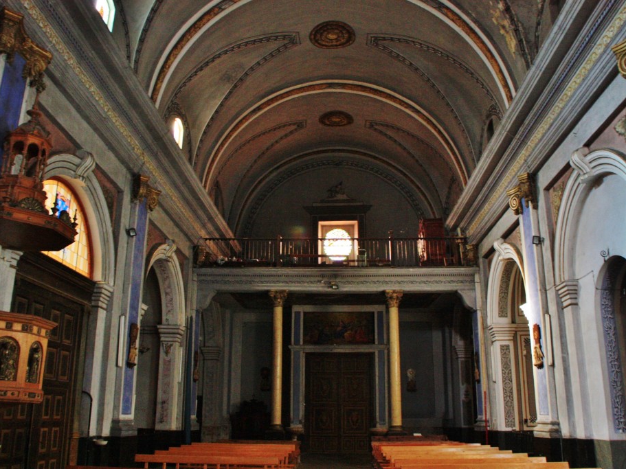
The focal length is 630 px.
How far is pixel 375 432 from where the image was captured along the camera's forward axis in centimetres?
1606

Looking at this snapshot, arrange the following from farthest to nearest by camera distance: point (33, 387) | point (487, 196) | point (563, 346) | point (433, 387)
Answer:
point (433, 387)
point (487, 196)
point (563, 346)
point (33, 387)

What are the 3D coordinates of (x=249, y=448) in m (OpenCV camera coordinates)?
(-0.94, 3.16, 9.30)

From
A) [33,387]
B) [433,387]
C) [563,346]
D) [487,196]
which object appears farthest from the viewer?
[433,387]

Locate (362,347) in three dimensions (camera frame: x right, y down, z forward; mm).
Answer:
(1404, 3219, 17953)

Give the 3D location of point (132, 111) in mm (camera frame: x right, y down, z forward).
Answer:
(-3016, -2061, 10555)

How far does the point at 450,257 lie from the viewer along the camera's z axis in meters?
16.0

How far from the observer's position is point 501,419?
44.1ft

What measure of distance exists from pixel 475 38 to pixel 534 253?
4285mm

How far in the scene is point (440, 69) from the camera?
1405 cm

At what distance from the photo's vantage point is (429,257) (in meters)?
16.7

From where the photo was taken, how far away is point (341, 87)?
16.8 meters

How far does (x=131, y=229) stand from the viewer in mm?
10820

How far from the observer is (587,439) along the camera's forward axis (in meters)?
8.99

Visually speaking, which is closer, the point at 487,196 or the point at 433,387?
the point at 487,196

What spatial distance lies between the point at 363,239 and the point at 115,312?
7.09 m

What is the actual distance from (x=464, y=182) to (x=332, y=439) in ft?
26.8

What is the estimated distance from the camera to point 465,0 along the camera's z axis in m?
11.6

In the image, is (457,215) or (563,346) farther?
(457,215)

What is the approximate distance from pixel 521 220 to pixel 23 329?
8.61 metres

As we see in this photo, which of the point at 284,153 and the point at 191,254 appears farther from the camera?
the point at 284,153

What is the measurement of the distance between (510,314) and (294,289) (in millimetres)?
5110

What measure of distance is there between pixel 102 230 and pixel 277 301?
6606mm
